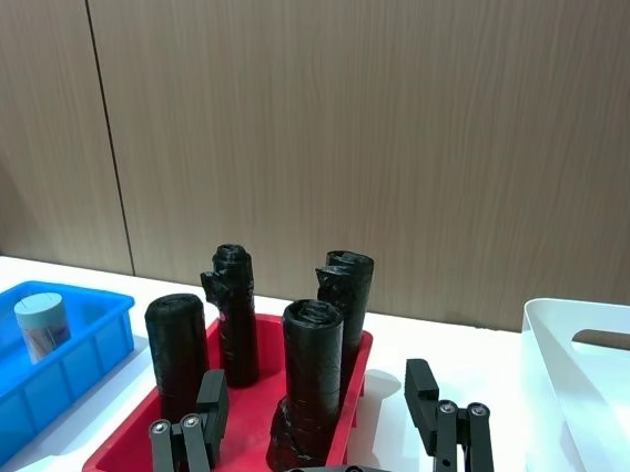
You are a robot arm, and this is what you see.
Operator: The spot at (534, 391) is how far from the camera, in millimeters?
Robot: roughly 374 mm
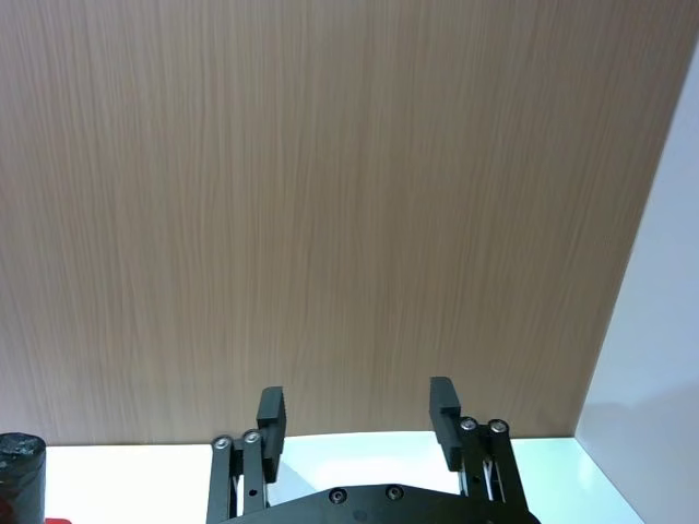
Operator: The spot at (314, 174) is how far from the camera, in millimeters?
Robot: roughly 434 mm
